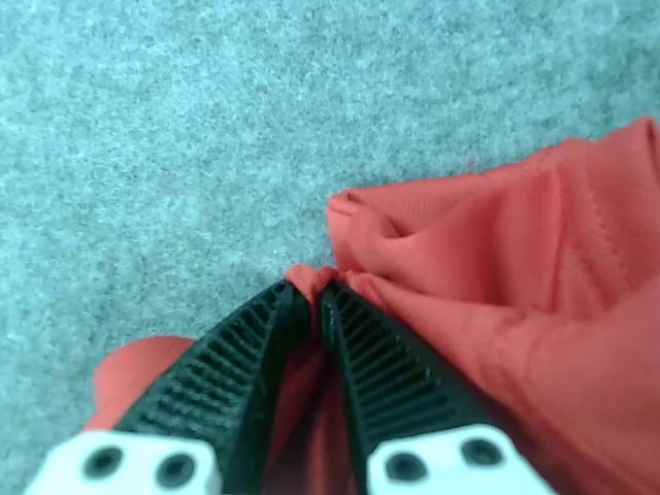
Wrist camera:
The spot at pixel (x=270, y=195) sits 0.13 meters from the camera.
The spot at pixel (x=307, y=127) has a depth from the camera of 0.13 meters.
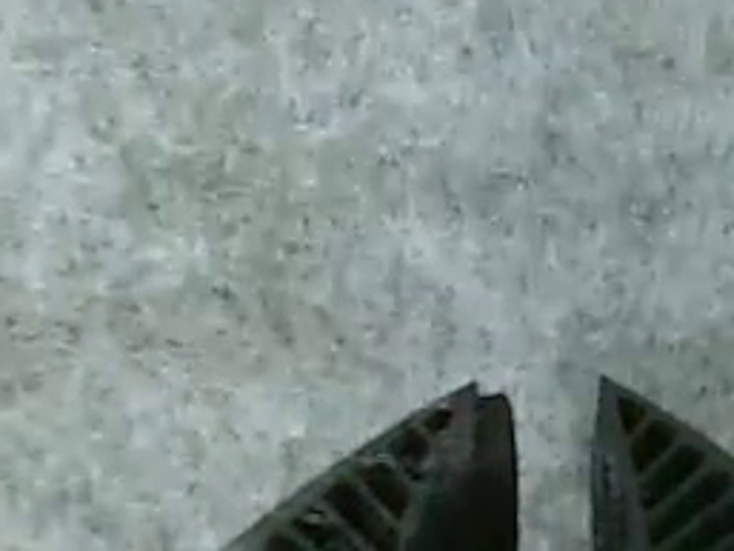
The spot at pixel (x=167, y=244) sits 0.15 meters from the camera.
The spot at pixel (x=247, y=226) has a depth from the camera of 0.15 meters.
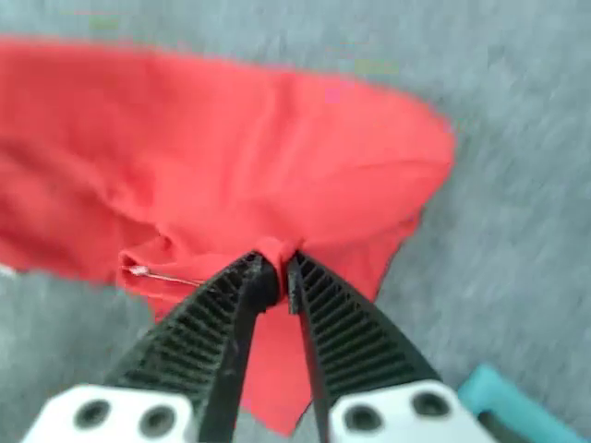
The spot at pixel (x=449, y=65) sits 0.27 meters from the camera.
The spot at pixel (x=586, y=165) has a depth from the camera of 0.27 meters.
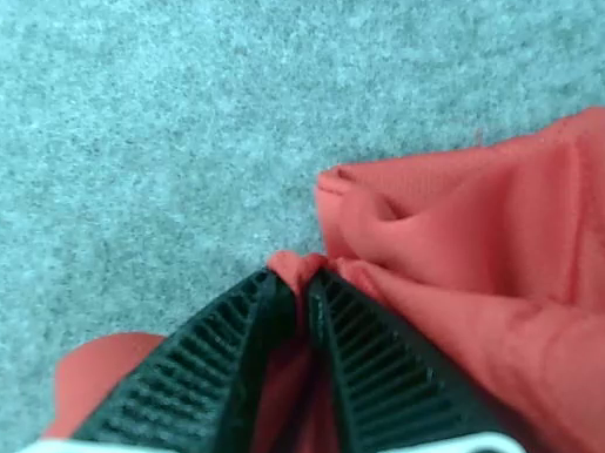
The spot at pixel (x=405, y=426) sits 0.08 meters from the camera.
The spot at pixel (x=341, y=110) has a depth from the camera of 0.13 meters.
